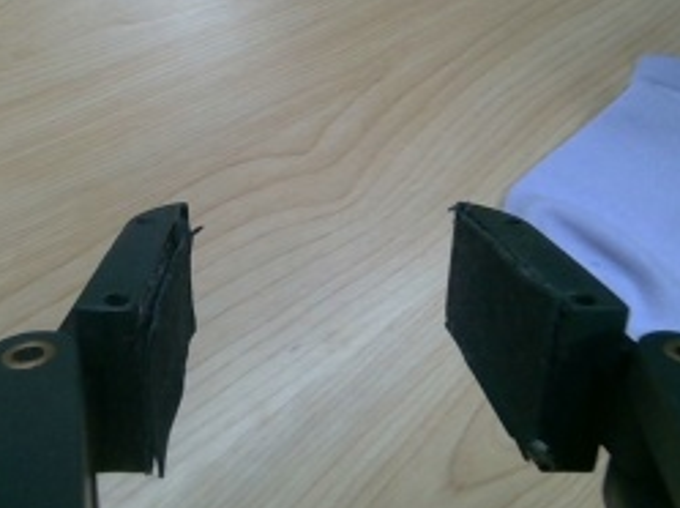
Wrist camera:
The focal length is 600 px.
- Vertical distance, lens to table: 17.8 centimeters.
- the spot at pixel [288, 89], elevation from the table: 0.0 centimeters.
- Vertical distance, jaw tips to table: 8.5 centimeters.
